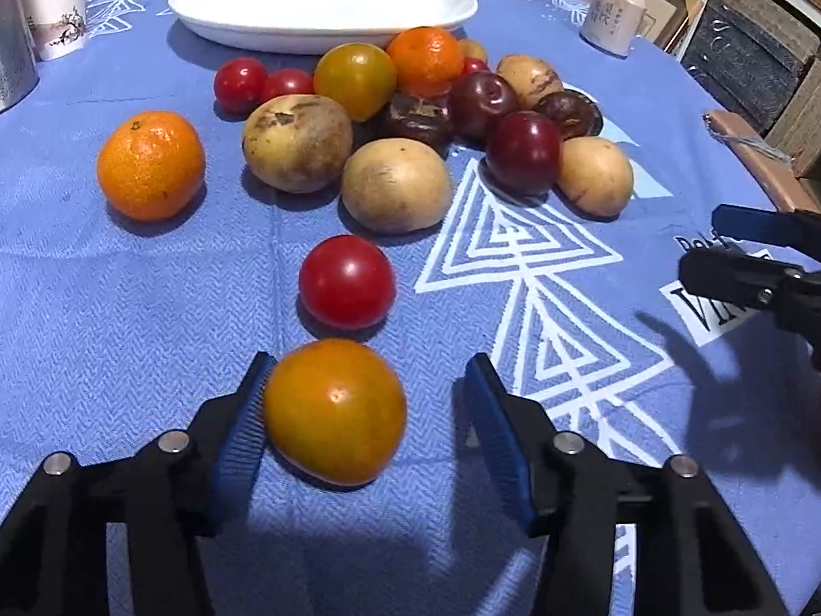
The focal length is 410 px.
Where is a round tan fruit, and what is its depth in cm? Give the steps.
Position in the image: (297, 140)
Edges: (242, 144), (352, 144)
Apparent size = 352 - 242 = 110 px
True size: about 4.4 cm
Depth = focal length * true size / apparent size = 410 * 4.4 / 110 = 16.4 cm
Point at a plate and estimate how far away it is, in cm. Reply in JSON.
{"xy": [304, 3], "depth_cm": 31.7}
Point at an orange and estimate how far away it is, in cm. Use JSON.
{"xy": [151, 164], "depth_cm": 13.6}
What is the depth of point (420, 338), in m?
0.14
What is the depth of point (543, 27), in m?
0.39
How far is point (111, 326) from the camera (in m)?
0.12
